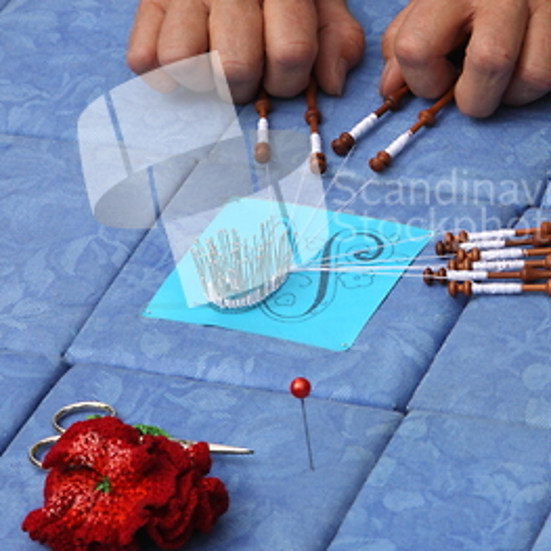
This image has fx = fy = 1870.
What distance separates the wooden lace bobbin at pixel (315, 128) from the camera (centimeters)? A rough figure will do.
84 centimeters
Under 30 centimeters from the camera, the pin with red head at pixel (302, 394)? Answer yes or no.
No
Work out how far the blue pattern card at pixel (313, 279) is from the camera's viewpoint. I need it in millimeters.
768 millimeters
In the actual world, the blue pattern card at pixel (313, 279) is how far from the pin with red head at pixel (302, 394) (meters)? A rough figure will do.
0.10 meters
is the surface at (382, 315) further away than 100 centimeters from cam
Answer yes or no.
No
